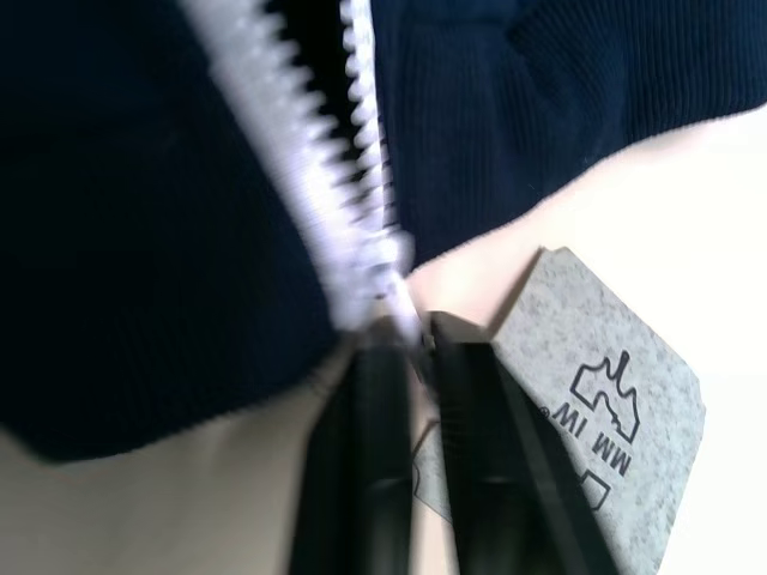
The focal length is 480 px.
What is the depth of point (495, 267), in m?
0.118
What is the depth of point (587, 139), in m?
0.117
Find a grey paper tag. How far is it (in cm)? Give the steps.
Location: (614, 388)
Opposite edges: (537, 262), (677, 507)
Span in pixels = √((677 - 537)² + (507 - 262)²) = 282 px
Real span ≈ 7.7 cm
Depth = focal length · real span / span in pixels = 480 · 7.7 / 282 = 13.1 cm
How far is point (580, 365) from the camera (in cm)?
12.1
